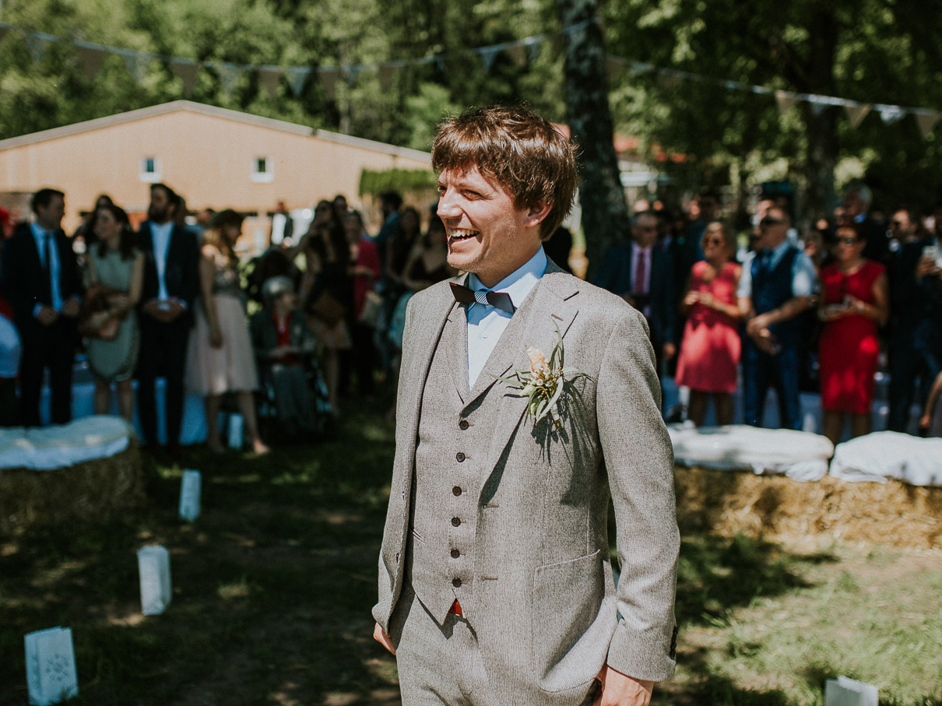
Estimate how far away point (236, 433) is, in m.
8.41
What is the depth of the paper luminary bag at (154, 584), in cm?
477.7
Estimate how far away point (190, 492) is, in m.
6.31
